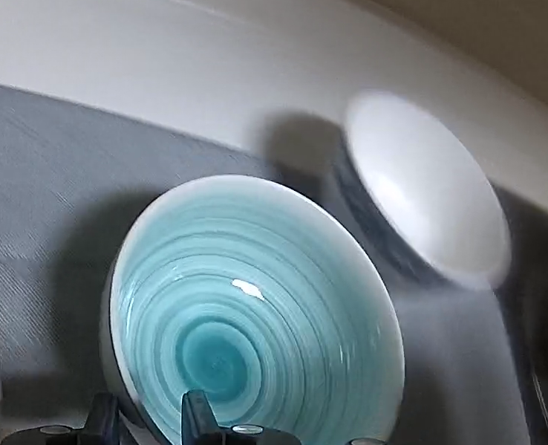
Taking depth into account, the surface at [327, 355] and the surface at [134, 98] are 18 cm apart.
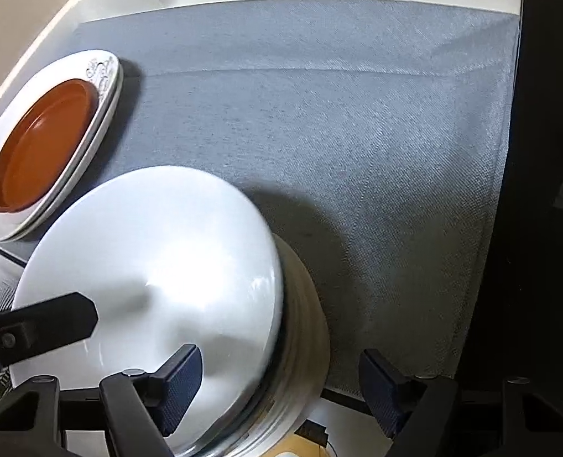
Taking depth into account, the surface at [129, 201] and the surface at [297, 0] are 26 cm apart.
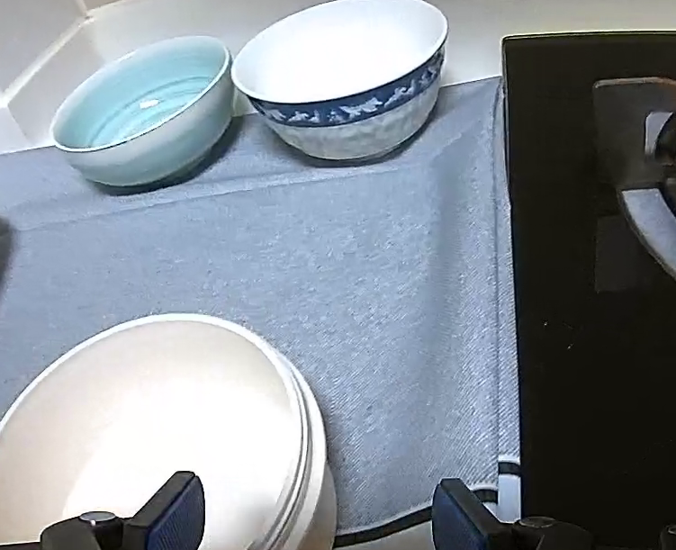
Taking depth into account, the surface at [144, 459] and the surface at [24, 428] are 4 cm apart.
